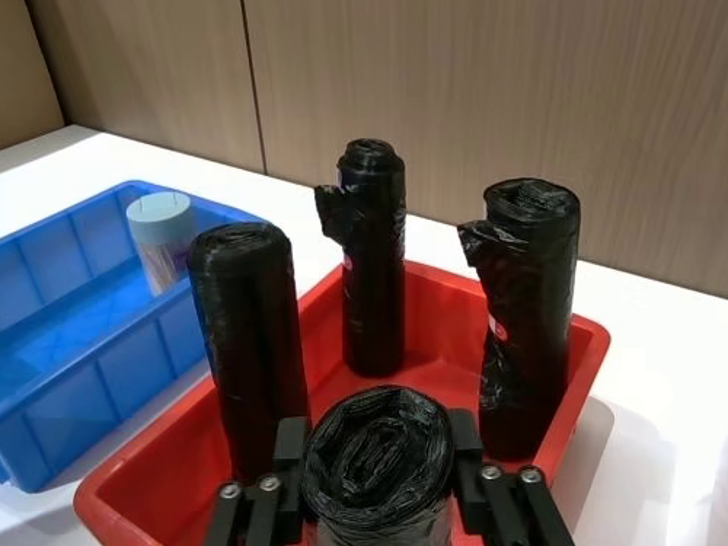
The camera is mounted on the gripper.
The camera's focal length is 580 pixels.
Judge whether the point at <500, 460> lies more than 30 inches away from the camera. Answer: no
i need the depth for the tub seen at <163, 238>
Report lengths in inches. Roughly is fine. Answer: 17 inches
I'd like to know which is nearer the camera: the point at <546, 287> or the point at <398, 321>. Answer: the point at <546, 287>
